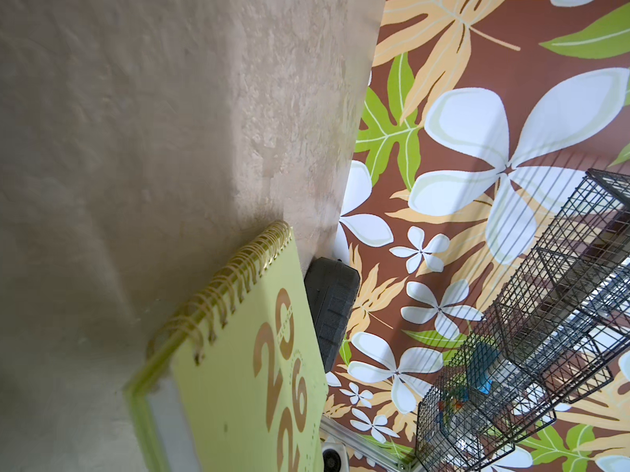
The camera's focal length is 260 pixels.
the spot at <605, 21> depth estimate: 0.255 m.
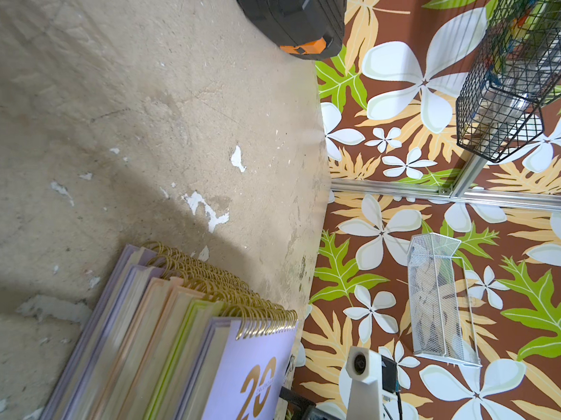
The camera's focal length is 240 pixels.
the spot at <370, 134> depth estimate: 0.636 m.
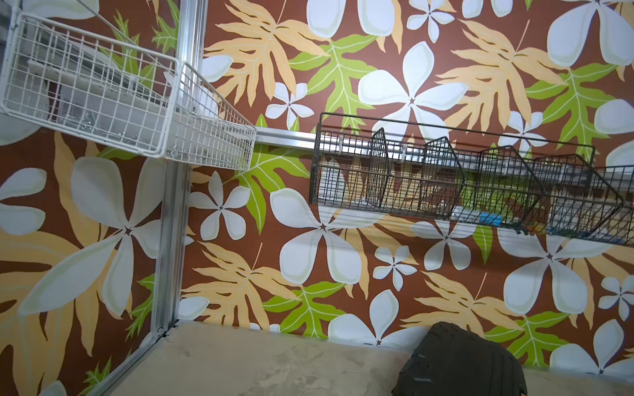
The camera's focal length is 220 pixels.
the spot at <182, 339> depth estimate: 0.442 m.
